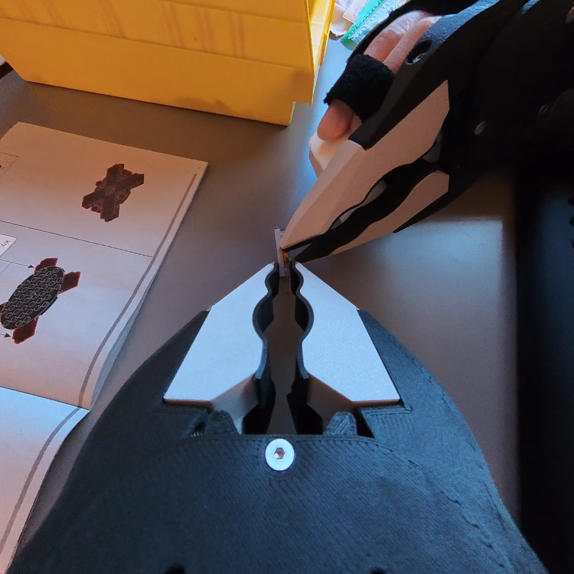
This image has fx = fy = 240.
### I'm trying to tell which is farther from the camera, the point at (369, 164) or the point at (173, 403). Reply in plain English.
The point at (369, 164) is further away.

### I'm trying to tell which is farther from the camera, the point at (437, 369) or the point at (499, 180). Reply in plain English.
The point at (499, 180) is further away.

### I'm trying to tell which is farther from the camera, the point at (33, 430) or the point at (188, 229). Reply in plain English.
The point at (188, 229) is further away.

### I want to know how far the point at (336, 6) is from the camera. (Unit: millimeters) Reply in plain English.
It's 299 millimetres away.

